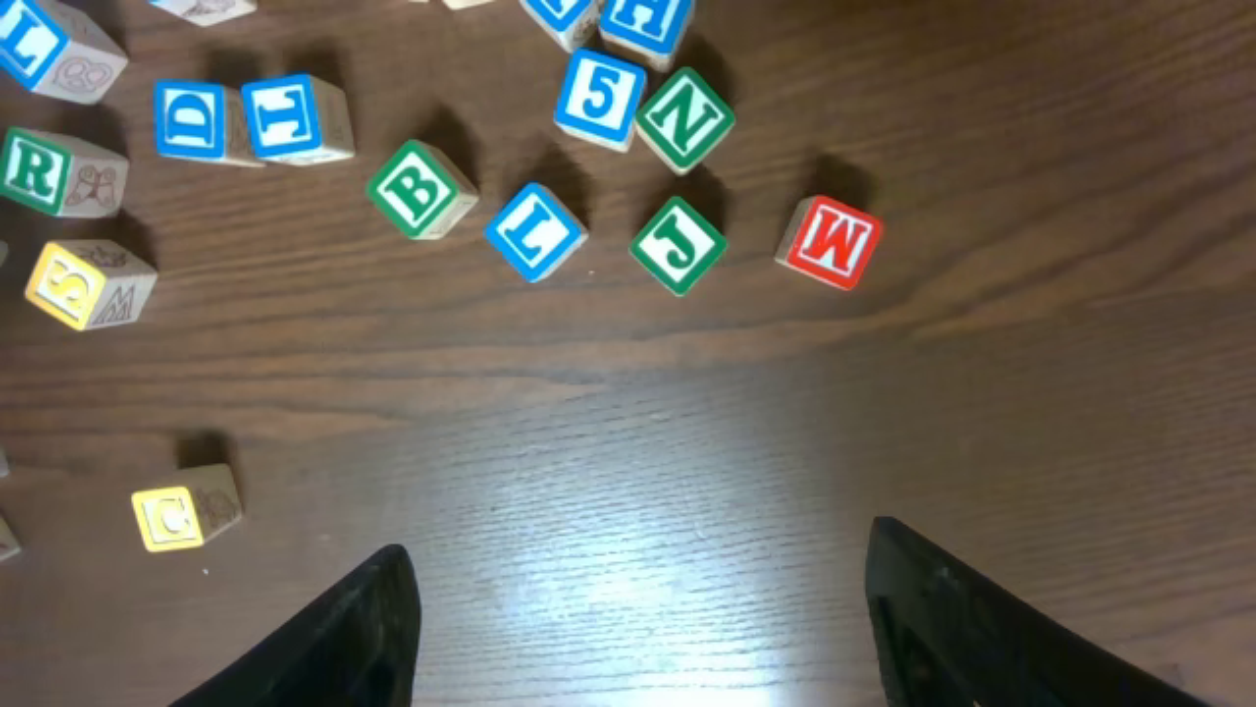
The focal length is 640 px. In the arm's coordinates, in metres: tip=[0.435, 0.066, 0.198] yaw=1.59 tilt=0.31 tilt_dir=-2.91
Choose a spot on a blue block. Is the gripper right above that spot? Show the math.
Blue block: pixel (534, 232)
Spot straight below the gripper: (653, 369)
Offset right in the image ~ -0.049 m
Offset up in the image ~ 0.062 m
Image right, in the arm's axes = (cos(yaw), sin(yaw)) = (cos(1.59), sin(1.59)) = (-0.019, 1.000)
Image up, in the arm's axes = (-sin(yaw), cos(yaw)) = (-1.000, -0.019)
Move = offset right * image right + offset up * image up = -0.049 * (-0.019, 1.000) + 0.062 * (-1.000, -0.019) = (-0.061, -0.050) m
Goal = tip + move = (0.435, 0.066) + (-0.061, -0.050) = (0.374, 0.016) m
Length of the move = sqrt((-0.061)**2 + (-0.050)**2) = 0.079 m
Lined up (within 0.02 m)? 0.079 >= 0.02, so no
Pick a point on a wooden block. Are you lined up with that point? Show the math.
Wooden block: pixel (89, 285)
Spot straight below the gripper: (653, 369)
Offset right in the image ~ -0.249 m
Offset up in the image ~ 0.040 m
Image right, in the arm's axes = (cos(yaw), sin(yaw)) = (cos(1.59), sin(1.59)) = (-0.019, 1.000)
Image up, in the arm's axes = (-sin(yaw), cos(yaw)) = (-1.000, -0.019)
Move = offset right * image right + offset up * image up = -0.249 * (-0.019, 1.000) + 0.040 * (-1.000, -0.019) = (-0.035, -0.250) m
Goal = tip + move = (0.435, 0.066) + (-0.035, -0.250) = (0.400, -0.184) m
Length of the move = sqrt((-0.035)**2 + (-0.250)**2) = 0.252 m
Lined up (within 0.02 m)? 0.252 >= 0.02, so no
